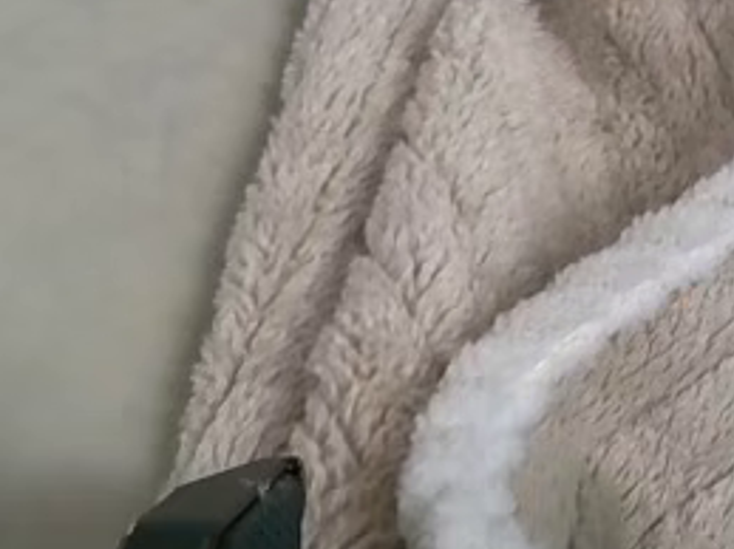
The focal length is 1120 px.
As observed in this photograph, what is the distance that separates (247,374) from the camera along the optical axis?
13.3 cm

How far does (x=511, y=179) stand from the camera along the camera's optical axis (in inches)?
5.55

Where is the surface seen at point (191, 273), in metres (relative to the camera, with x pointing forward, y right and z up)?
(0.151, -0.023, 0.000)

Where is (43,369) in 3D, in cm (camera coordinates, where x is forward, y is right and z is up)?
(13.7, -3.9, -1.2)

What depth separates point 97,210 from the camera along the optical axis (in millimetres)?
156

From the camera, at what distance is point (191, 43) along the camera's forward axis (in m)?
0.18

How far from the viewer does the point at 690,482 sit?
117 mm

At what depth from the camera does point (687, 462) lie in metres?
0.12

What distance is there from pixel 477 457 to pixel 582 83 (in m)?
0.07

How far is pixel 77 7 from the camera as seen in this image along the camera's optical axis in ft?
0.60

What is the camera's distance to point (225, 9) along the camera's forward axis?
19.1 cm

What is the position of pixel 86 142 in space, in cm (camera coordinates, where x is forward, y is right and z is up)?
(16.4, -3.9, 1.8)

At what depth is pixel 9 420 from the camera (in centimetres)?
13.1

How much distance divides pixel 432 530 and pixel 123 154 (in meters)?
0.09
